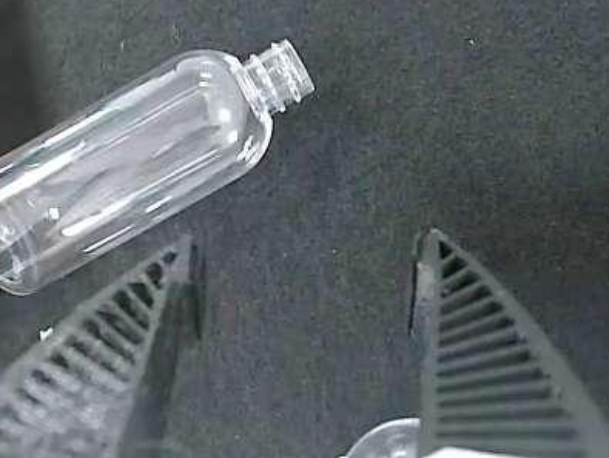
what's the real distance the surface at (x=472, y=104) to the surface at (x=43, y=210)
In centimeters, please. 13.5
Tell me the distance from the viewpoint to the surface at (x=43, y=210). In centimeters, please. 19.7
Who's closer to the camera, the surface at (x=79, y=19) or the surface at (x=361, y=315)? surface at (x=361, y=315)
